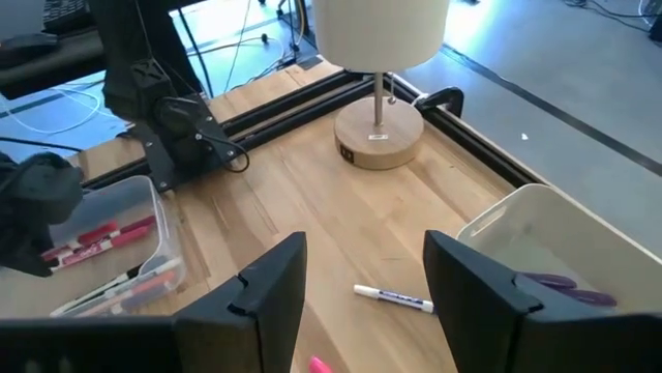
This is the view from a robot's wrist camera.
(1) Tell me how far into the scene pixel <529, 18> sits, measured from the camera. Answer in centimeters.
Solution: 249.3 cm
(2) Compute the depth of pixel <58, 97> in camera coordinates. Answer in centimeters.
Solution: 235.4 cm
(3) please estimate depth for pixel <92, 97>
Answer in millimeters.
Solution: 2313 mm
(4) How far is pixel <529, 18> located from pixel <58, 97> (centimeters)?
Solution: 348.6 cm
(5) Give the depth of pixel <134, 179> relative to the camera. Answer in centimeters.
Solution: 45.9 cm
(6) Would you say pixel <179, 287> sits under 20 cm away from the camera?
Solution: no
